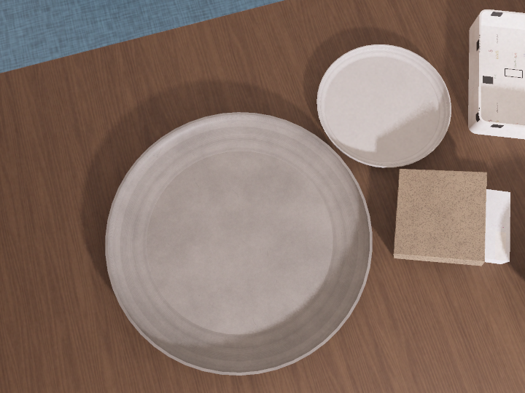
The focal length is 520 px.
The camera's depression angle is 75 degrees.
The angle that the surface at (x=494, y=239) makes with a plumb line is 90 degrees.
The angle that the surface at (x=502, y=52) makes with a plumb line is 90 degrees.
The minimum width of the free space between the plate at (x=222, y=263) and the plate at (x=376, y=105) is 1 cm.
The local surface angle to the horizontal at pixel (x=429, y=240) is 16 degrees.
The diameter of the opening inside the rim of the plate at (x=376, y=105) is 14 cm.
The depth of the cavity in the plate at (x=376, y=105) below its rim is 1 cm.
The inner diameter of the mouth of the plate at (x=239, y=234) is 25 cm.
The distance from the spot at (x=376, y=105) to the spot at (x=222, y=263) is 23 cm.
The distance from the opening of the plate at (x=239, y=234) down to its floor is 2 cm.
